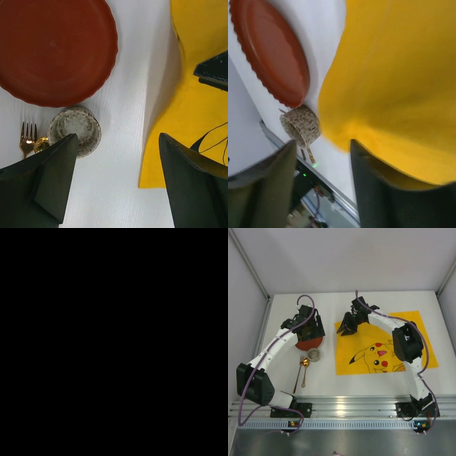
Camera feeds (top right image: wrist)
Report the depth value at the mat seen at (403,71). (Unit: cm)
13.3 cm
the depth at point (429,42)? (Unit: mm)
112 mm
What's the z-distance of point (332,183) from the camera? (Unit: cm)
46.4 cm
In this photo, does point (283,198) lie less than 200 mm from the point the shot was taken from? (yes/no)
yes
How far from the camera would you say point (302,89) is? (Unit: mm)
264 mm
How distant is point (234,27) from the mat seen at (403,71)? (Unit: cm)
28.9 cm
